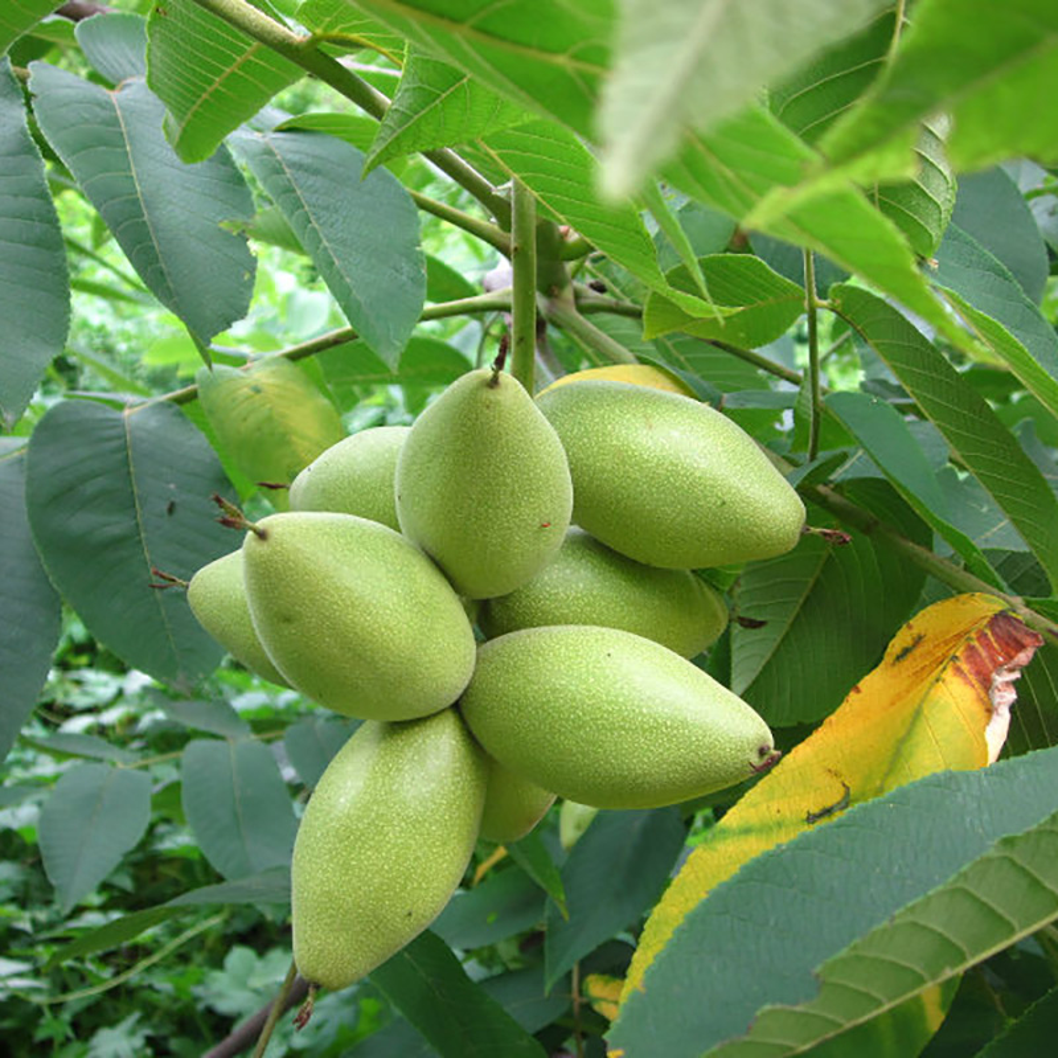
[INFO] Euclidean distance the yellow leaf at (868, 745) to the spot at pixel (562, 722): 3 in.
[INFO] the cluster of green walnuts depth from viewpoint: 13 in.
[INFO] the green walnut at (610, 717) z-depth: 12 in.
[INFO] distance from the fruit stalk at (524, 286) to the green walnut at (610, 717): 4 in.
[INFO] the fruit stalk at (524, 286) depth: 14 in.
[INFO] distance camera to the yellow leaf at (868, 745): 13 in.
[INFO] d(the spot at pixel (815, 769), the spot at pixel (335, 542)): 4 in.
